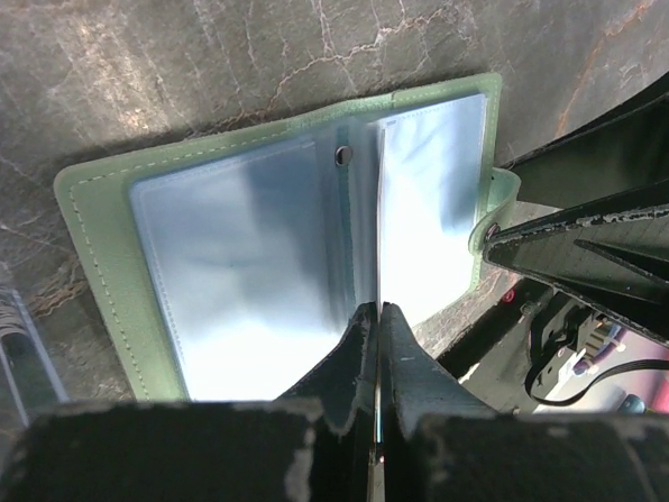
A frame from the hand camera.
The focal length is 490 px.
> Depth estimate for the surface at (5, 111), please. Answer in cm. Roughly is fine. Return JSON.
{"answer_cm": 11}
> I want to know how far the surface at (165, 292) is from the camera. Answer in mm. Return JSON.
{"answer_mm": 142}
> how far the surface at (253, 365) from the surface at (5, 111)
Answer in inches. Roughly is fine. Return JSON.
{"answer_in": 4}
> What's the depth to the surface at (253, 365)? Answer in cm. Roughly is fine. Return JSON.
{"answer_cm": 17}
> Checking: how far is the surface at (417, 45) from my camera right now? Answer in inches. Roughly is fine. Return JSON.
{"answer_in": 7}
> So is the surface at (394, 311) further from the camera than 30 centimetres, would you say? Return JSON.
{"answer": false}
